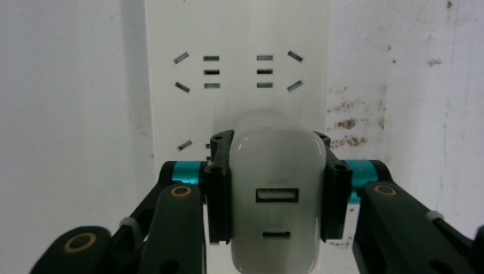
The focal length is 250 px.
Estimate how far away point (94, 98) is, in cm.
14.9
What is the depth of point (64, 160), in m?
0.15
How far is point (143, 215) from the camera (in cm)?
7.0
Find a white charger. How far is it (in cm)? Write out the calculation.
Location: (277, 152)
Endpoints: (232, 192), (321, 192)
Size in the image = 321 - 232 = 89 px
Real size ≈ 2.8 cm
Depth = focal length · real size / size in the image = 250 · 2.8 / 89 = 7.9 cm
